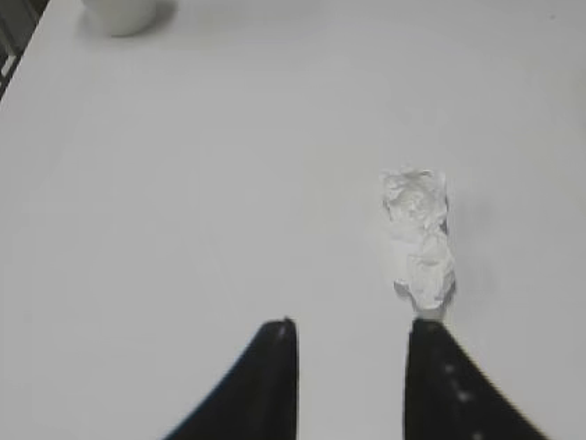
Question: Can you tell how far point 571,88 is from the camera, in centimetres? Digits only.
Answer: 53.0

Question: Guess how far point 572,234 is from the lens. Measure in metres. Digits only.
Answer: 0.437

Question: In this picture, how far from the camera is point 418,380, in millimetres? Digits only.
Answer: 100

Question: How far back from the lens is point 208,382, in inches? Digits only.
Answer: 15.7

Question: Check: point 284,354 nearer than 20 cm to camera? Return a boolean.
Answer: True

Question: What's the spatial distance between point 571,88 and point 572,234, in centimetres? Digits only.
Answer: 15.3

